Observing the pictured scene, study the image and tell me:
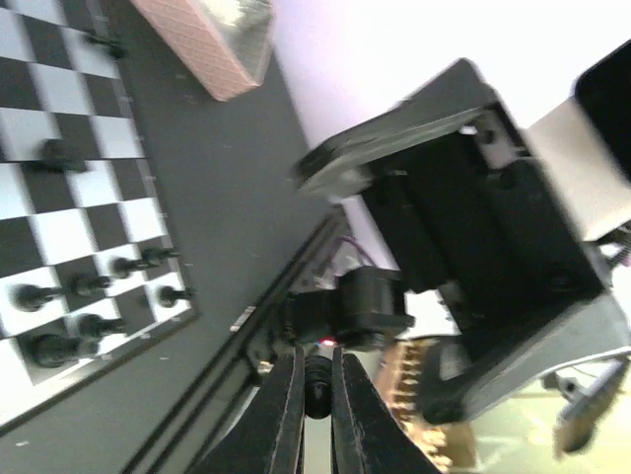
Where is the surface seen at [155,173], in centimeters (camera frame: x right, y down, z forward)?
(-13.5, -5.5, 32.1)

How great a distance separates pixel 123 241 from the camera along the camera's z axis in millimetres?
280

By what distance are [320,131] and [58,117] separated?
483mm

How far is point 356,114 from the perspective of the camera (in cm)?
65.7

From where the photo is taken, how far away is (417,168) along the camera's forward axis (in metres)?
0.159

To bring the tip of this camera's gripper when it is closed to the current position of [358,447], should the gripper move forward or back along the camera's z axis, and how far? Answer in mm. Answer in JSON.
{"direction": "back", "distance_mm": 41}

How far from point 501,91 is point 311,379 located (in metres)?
0.599

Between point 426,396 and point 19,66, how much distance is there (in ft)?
0.961

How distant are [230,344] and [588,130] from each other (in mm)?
338

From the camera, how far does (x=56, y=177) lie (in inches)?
9.64

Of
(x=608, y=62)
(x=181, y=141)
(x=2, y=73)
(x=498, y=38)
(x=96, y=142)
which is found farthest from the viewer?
(x=498, y=38)

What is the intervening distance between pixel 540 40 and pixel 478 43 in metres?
0.080

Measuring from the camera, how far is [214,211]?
15.86 inches

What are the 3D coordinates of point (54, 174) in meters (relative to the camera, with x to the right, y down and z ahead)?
(-0.167, -0.042, 0.244)

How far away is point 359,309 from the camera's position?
0.397m

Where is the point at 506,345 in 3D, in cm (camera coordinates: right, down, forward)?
(5.1, 2.9, 10.4)

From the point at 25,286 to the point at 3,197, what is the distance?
0.171 feet

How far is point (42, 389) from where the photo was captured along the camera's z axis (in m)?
0.215

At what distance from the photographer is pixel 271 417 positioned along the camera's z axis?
0.205 ft

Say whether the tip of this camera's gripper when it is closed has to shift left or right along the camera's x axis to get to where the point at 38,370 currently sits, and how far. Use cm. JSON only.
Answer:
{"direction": "left", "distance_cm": 15.7}

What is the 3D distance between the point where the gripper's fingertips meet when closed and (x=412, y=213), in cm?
8.8

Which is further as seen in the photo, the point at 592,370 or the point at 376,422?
the point at 592,370

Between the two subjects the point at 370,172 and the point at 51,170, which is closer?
the point at 370,172

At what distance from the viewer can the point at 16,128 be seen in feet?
0.748

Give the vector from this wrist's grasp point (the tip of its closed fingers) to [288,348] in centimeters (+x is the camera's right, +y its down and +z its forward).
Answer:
(-3.5, 9.6, 36.6)

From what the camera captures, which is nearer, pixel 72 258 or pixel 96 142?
pixel 72 258

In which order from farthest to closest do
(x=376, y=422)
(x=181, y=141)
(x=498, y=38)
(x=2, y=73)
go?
(x=498, y=38)
(x=181, y=141)
(x=2, y=73)
(x=376, y=422)
